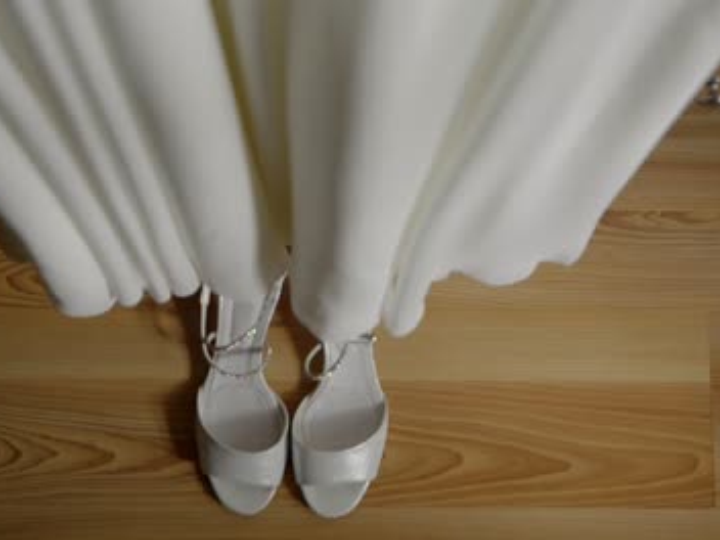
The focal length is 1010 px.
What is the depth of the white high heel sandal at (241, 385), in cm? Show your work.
Edges: (243, 304), (243, 515)
Physical span ≈ 19.6 cm
Span in pixels = 515 − 304 = 211 px
Distance from the camera = focal length × physical span ÷ span in pixels = 1010 × 19.6 ÷ 211 = 93.8 cm
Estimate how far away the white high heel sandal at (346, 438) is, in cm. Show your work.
Edges: (340, 342), (339, 517)
Physical span ≈ 16.3 cm
Span in pixels = √((340 − 339)² + (517 − 342)²) = 175 px
Distance from the camera = focal length × physical span ÷ span in pixels = 1010 × 16.3 ÷ 175 = 94.1 cm
